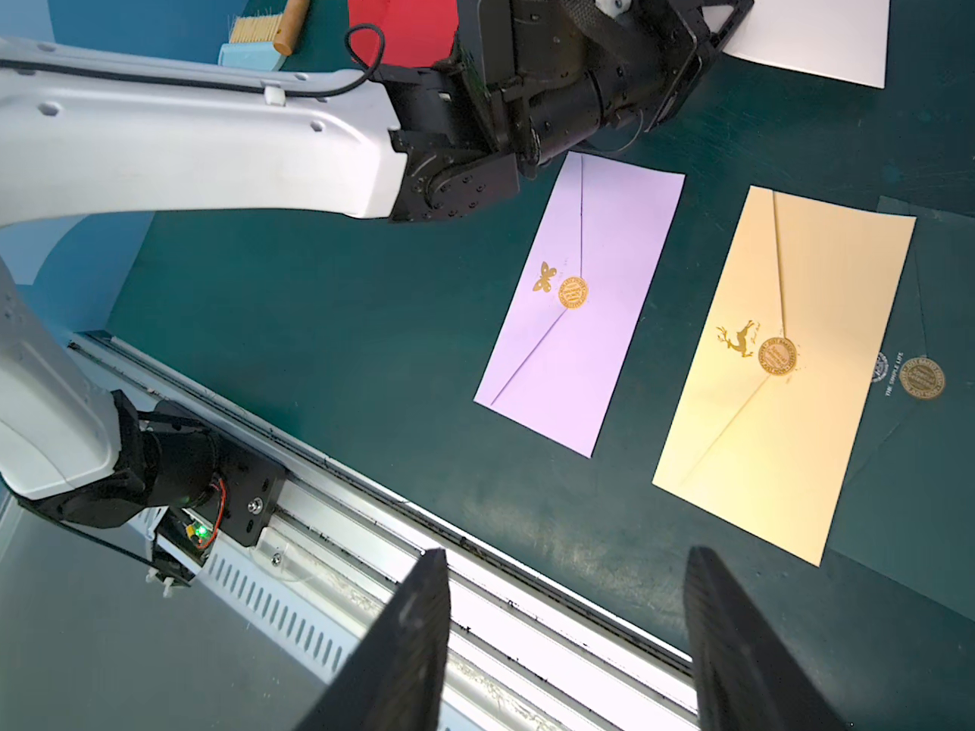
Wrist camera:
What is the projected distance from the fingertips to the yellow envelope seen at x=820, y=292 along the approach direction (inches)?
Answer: approx. 10.2 in
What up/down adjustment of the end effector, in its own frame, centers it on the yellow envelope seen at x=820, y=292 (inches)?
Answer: 2.8 in down
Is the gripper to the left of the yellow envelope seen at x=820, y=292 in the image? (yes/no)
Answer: yes
